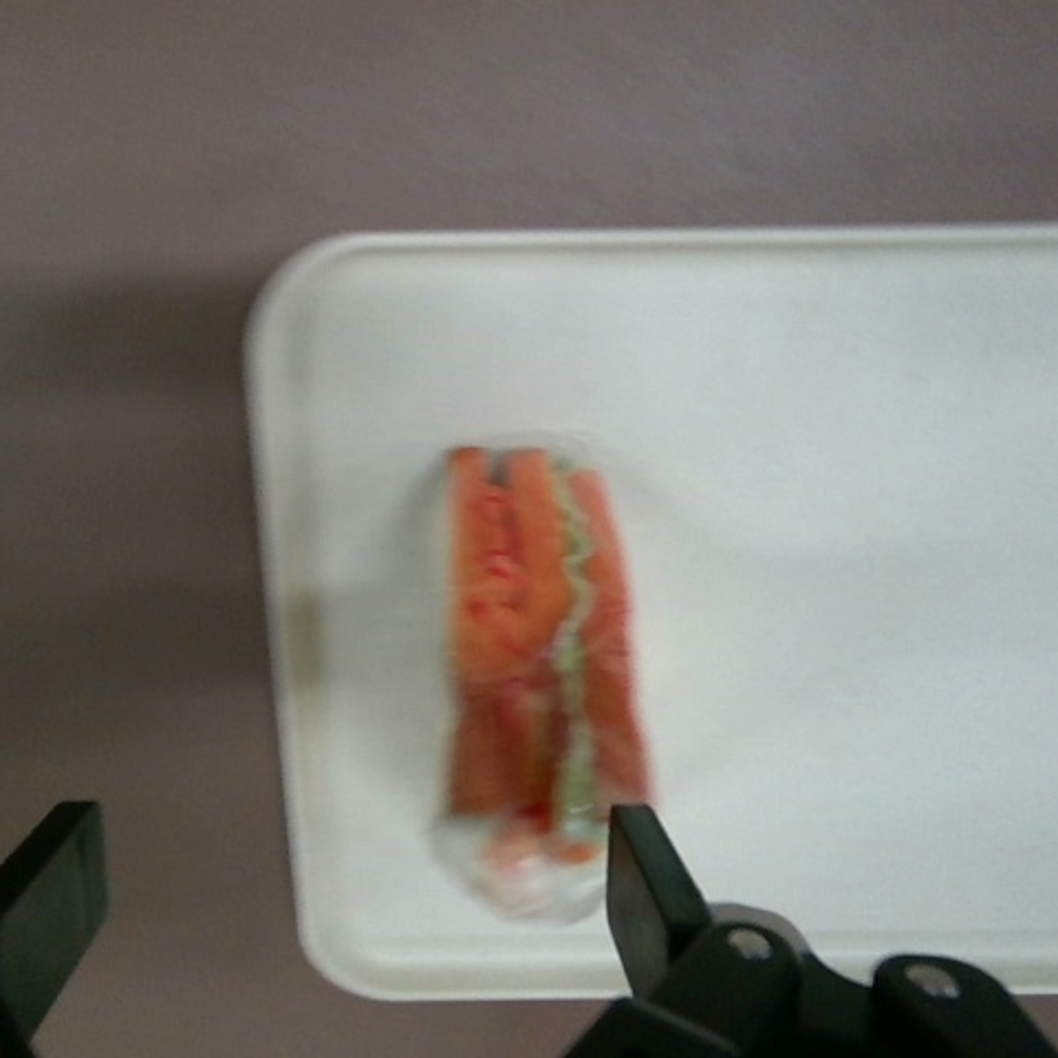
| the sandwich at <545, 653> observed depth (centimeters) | 19.5 |
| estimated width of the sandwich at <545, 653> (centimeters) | 4.2 |
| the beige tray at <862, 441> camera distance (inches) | 9.9 |
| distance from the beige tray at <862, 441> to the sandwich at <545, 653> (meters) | 0.130 |
